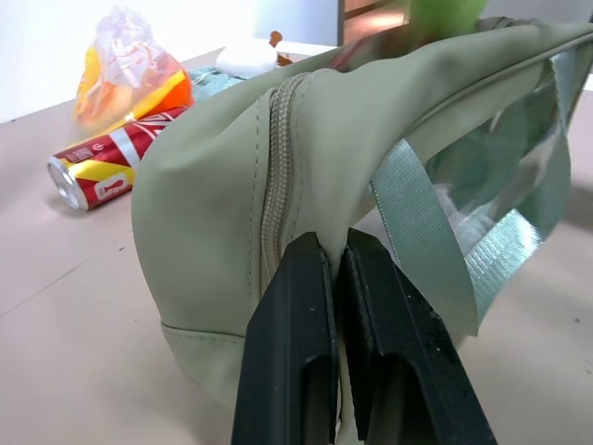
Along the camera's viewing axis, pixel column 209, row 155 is 108 millimetres out.
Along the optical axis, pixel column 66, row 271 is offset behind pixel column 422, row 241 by 163 millimetres.
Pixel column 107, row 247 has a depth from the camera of 292 millimetres.
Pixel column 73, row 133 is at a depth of 418 millimetres.
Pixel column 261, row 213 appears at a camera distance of 111 millimetres.
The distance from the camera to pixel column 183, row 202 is 115 millimetres.
